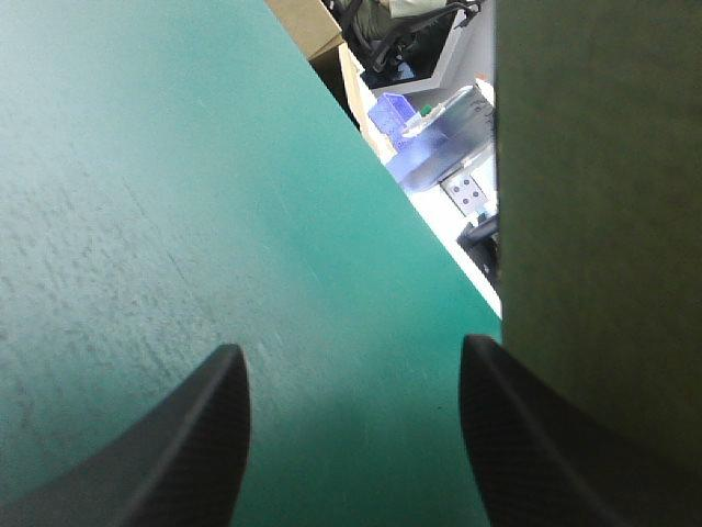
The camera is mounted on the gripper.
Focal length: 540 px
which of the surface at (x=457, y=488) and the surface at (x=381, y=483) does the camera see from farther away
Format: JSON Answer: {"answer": "surface at (x=457, y=488)"}
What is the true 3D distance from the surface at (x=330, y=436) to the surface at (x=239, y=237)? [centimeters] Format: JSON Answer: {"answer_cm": 16.5}
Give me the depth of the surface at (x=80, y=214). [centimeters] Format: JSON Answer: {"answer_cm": 32.3}
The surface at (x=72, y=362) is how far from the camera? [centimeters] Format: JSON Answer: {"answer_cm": 26.5}
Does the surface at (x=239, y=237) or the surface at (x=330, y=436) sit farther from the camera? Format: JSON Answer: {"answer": "surface at (x=239, y=237)"}
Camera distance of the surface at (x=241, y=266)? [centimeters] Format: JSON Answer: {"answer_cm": 41.0}
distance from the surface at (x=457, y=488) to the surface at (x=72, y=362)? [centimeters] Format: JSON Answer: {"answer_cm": 32.6}
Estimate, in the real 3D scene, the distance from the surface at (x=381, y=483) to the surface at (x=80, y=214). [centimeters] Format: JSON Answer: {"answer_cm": 26.7}
